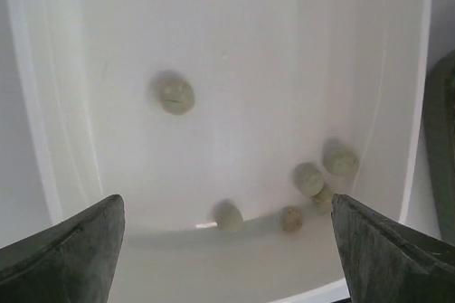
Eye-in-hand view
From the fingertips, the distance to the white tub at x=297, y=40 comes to 28 cm.
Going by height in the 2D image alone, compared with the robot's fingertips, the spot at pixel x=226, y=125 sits higher.
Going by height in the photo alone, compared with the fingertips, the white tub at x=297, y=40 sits higher.
